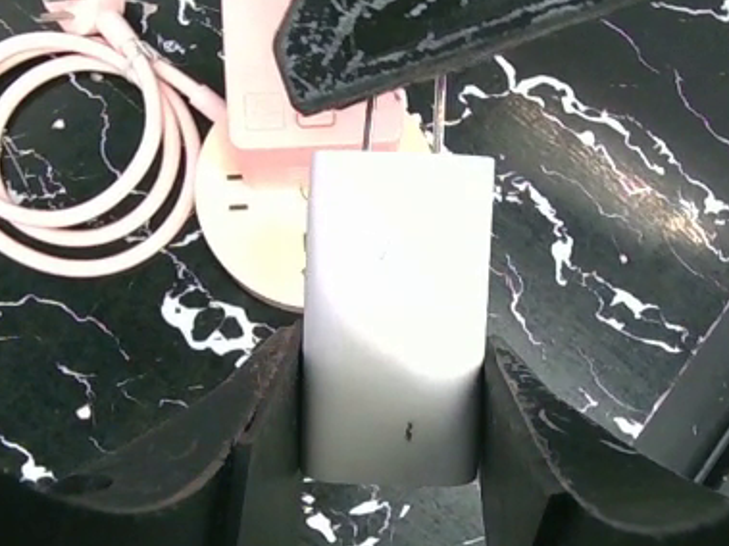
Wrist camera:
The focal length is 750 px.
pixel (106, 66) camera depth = 33 centimetres
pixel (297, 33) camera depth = 11 centimetres
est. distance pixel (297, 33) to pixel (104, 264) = 23 centimetres
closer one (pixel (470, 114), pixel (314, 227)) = pixel (314, 227)
